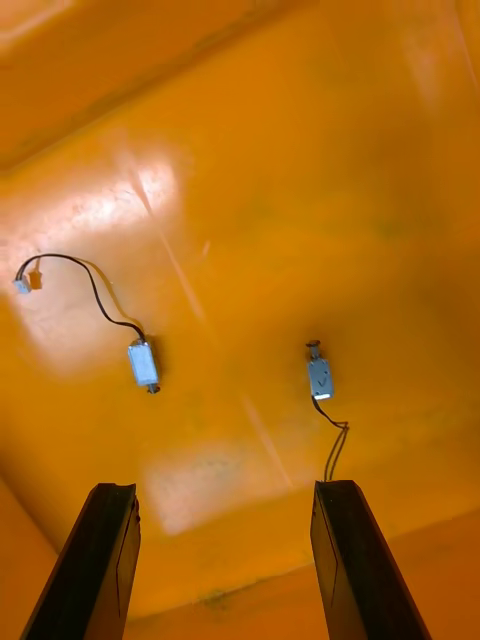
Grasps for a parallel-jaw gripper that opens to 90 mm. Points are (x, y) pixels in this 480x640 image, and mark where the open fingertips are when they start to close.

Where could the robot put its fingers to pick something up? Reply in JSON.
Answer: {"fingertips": [[115, 369], [179, 361]]}

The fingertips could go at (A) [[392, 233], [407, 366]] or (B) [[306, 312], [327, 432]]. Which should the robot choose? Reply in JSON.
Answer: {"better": "B", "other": "misses"}

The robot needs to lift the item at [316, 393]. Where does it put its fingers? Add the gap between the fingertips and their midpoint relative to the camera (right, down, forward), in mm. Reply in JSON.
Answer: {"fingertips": [[286, 380], [351, 368]], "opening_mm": 33, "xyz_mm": [45, 33, 199]}

